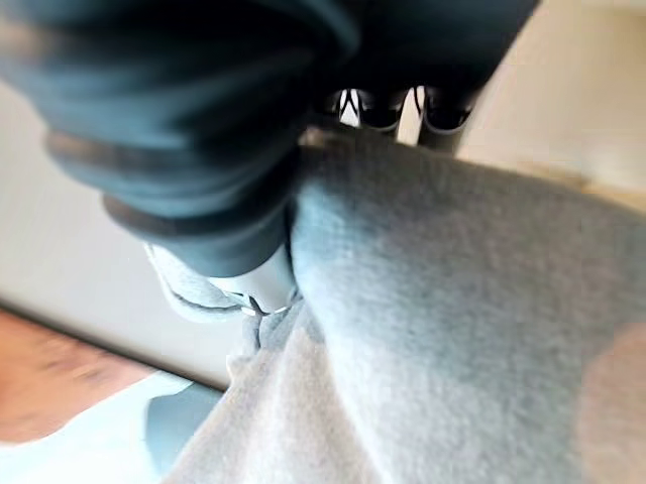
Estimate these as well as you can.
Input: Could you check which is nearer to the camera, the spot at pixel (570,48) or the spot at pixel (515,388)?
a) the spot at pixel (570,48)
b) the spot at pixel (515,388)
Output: b
